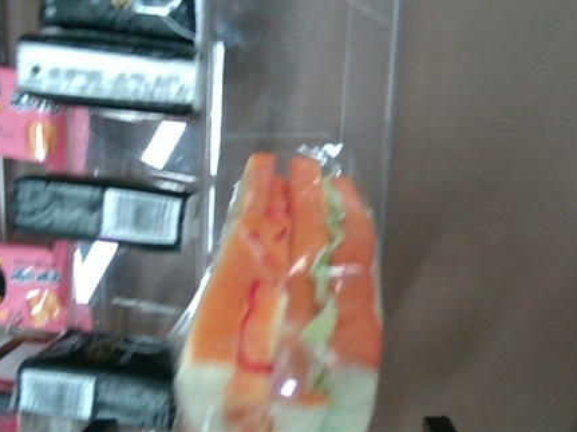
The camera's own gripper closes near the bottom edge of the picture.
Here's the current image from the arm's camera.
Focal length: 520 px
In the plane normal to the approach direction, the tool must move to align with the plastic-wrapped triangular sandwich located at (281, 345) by 0.1in to the right and 1.3in up.
